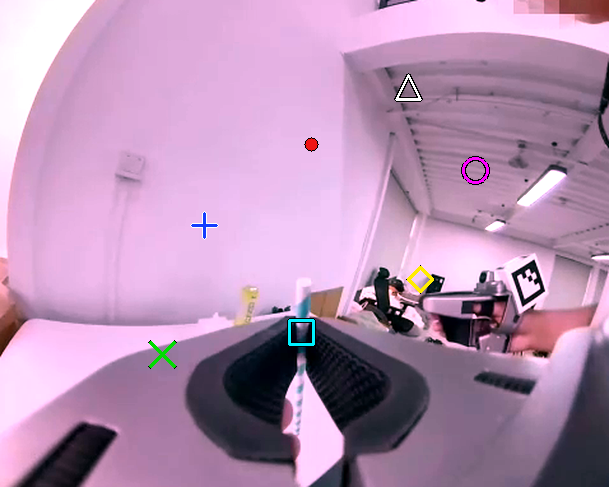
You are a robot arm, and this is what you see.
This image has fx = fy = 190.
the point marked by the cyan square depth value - 3.9 inches.
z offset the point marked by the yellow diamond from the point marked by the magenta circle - 127.3 inches.
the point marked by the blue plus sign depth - 26.5 inches.
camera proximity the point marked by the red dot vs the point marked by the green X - The point marked by the green X.
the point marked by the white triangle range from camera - 54.6 inches.
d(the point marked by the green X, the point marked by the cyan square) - 2.6 inches.
